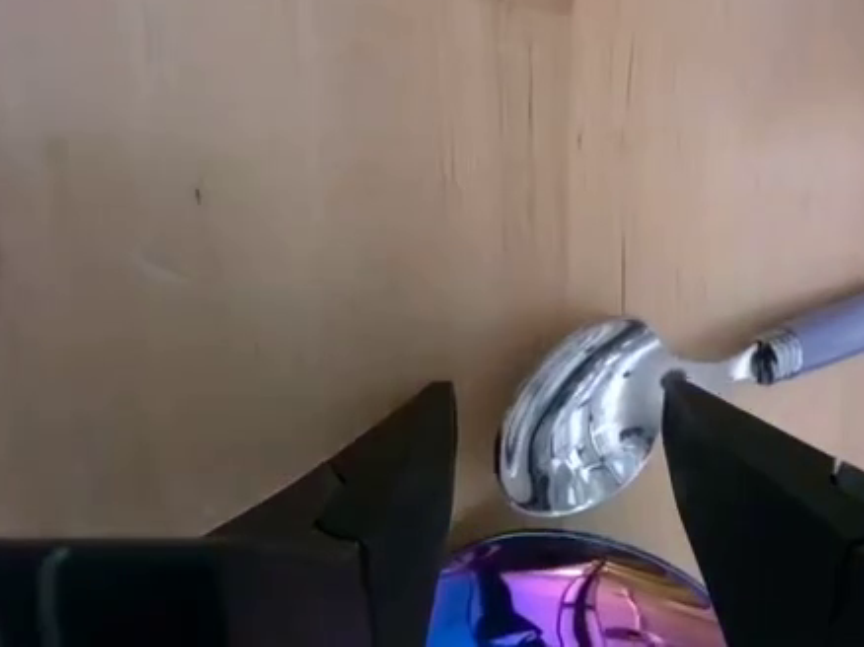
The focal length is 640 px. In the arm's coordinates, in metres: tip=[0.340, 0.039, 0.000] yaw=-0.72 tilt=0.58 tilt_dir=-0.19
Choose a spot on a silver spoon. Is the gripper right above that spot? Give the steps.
Silver spoon: at (576, 421)
Where the gripper would land: (555, 399)
Offset right in the picture ≈ 0.004 m
Offset up in the picture ≈ -0.005 m
Picture right, in the arm's axes = (cos(yaw), sin(yaw)) = (cos(-0.72), sin(-0.72)) = (0.752, -0.659)
Picture up, in the arm's axes = (-sin(yaw), cos(yaw)) = (0.659, 0.752)
Move = offset right × picture right + offset up × picture up = 0.004 × (0.752, -0.659) + (-0.005) × (0.659, 0.752) = (0.000, -0.006) m
Target = tip + move = (0.340, 0.039) + (0.000, -0.006) = (0.340, 0.033) m
Length of the move = √(0.000² + (-0.006)²) = 0.006 m
Lined up (within 0.02 m)? 0.006 < 0.02, so yes
